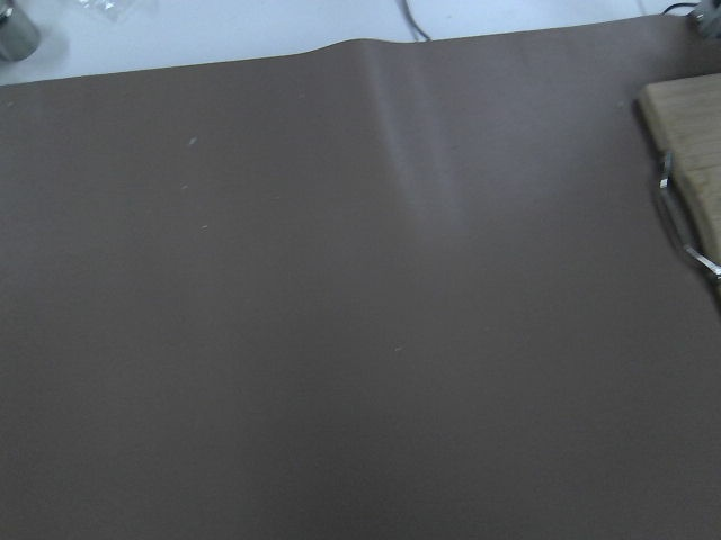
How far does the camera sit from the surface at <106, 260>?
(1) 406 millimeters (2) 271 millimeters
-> 1
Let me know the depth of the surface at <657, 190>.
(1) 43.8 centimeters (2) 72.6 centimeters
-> 1
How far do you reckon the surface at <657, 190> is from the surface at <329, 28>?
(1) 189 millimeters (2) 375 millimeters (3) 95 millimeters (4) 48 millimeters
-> 2
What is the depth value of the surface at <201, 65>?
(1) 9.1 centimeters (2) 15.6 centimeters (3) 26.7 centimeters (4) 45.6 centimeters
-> 4
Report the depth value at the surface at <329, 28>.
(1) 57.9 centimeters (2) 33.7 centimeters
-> 1
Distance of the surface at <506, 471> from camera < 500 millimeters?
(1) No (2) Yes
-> 2
